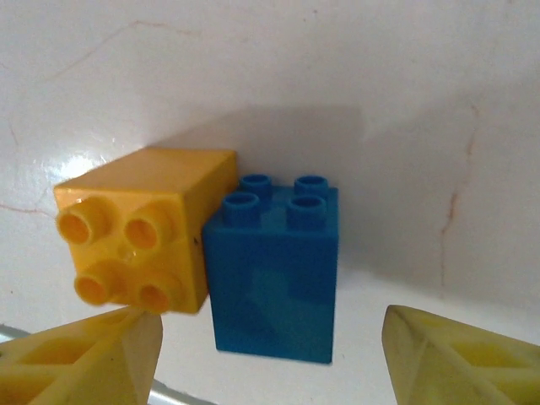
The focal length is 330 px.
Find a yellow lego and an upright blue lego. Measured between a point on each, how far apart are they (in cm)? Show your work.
Yellow lego: pixel (139, 241), depth: about 7.2 cm
Upright blue lego: pixel (274, 270), depth: about 7.8 cm
Gap in the image plane: about 3.1 cm
Depth gap = 7.8 - 7.2 = 0.6 cm
Distance = sqrt(gap in the image plane^2 + depth gap^2) = sqrt(3.1^2 + 0.6^2) = 3.2 cm
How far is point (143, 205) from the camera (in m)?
0.070
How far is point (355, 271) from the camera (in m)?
0.109
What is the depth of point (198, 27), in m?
0.090
